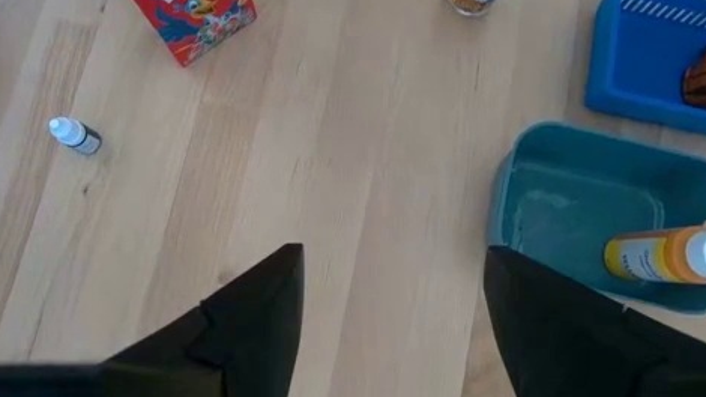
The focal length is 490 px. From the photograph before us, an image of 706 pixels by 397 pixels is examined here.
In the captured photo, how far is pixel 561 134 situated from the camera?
33.2 cm

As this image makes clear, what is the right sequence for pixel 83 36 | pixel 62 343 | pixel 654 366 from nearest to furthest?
pixel 654 366
pixel 62 343
pixel 83 36

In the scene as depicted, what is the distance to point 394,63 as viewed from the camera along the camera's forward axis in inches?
15.21

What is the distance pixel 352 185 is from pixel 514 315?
283 mm

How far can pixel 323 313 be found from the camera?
13.97 inches

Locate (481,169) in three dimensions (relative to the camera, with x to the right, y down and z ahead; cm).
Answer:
(9.9, -2.3, 37.7)

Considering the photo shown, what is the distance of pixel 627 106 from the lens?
348mm

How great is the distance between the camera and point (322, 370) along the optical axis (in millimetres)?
349

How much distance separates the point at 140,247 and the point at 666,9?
44.9 cm

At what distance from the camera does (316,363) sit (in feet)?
1.147

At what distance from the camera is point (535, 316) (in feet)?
0.273

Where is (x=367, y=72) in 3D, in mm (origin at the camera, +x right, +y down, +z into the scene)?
(11, -99, 384)

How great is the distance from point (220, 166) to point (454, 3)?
0.740 feet

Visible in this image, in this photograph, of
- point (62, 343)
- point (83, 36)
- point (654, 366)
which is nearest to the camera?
point (654, 366)

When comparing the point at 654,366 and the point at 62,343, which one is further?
the point at 62,343

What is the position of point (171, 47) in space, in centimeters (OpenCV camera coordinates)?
(-12.9, -10.7, 34.3)

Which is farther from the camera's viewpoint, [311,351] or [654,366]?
[311,351]

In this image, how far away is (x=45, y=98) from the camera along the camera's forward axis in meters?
0.368

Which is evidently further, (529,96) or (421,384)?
(529,96)

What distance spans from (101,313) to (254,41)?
0.760 ft

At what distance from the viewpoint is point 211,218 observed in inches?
14.21

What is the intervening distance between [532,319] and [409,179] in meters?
0.291

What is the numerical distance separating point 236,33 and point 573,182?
0.943 feet
